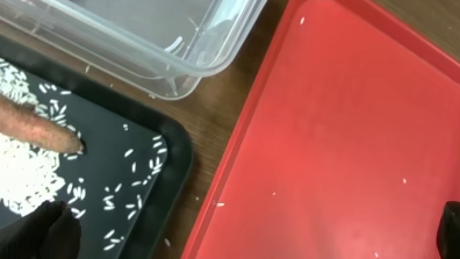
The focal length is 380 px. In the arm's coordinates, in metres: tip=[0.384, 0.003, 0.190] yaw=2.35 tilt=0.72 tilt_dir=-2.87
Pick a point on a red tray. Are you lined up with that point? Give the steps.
Red tray: pixel (351, 145)
Where the gripper would land if lowered straight down: (149, 172)
Error right in the picture ≈ 0.179 m
Error up in the picture ≈ 0.021 m
Picture right, in the arm's axes = (cos(yaw), sin(yaw)) = (cos(2.35), sin(2.35)) = (-0.703, 0.711)
Picture up, in the arm's axes = (-sin(yaw), cos(yaw)) = (-0.711, -0.703)
Move = error right · picture right + error up · picture up = 0.179 · (-0.703, 0.711) + 0.021 · (-0.711, -0.703) = (-0.141, 0.113) m
Target = tip + move = (0.384, 0.003) + (-0.141, 0.113) = (0.243, 0.116) m
Distance to move = √((-0.141)² + 0.113²) = 0.181 m
Lined up (within 0.02 m)? 0.181 ≥ 0.02, so no
